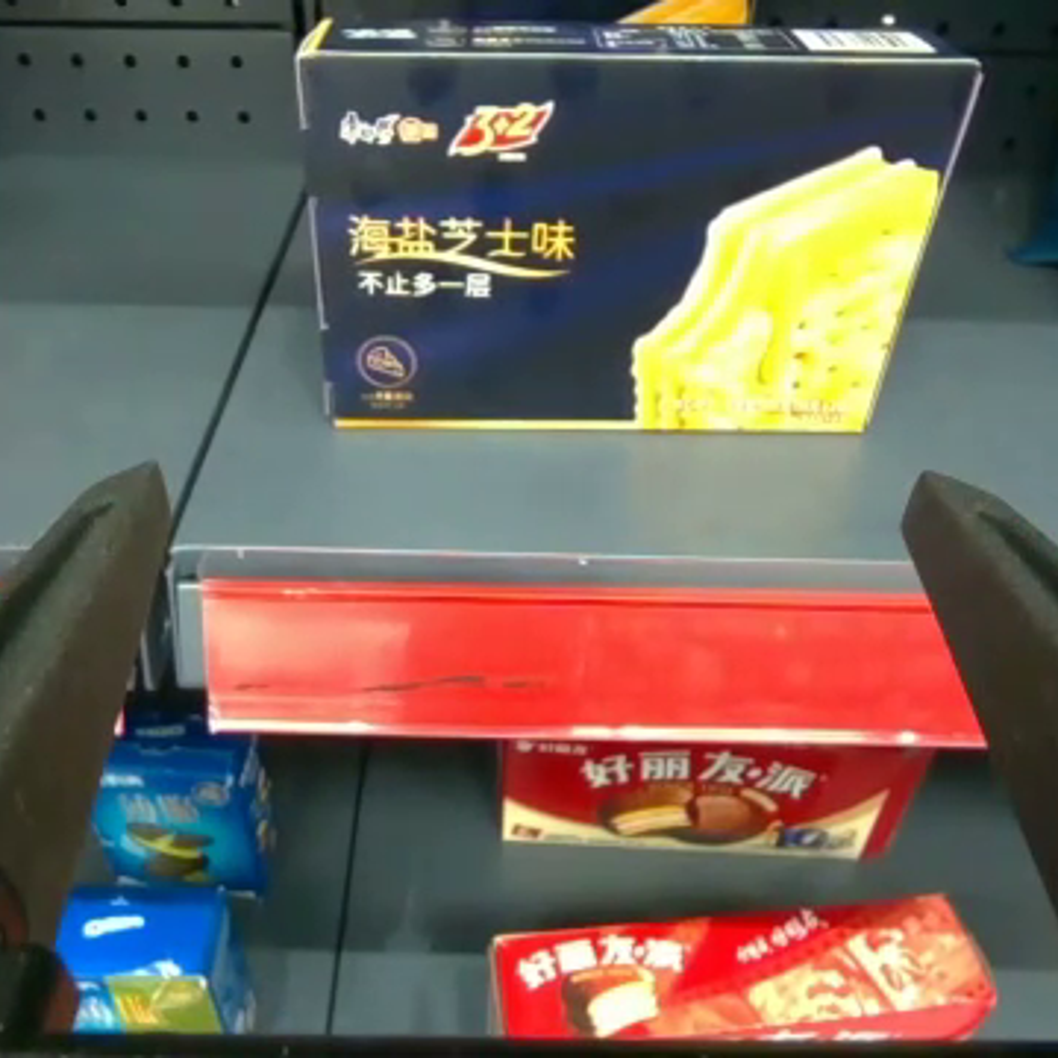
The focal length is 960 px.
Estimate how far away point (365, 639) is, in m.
0.252
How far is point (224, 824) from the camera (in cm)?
57.9
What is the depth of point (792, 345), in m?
0.276
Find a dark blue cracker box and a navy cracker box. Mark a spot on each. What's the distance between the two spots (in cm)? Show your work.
Dark blue cracker box: pixel (180, 809), depth: about 57.3 cm
Navy cracker box: pixel (627, 201), depth: about 25.0 cm
Offset in the image plane: about 33.6 cm
Depth offset = 57.3 - 25.0 = 32.3 cm
Total distance = sqrt(offset in the image plane^2 + depth offset^2) = sqrt(33.6^2 + 32.3^2) = 46.6 cm
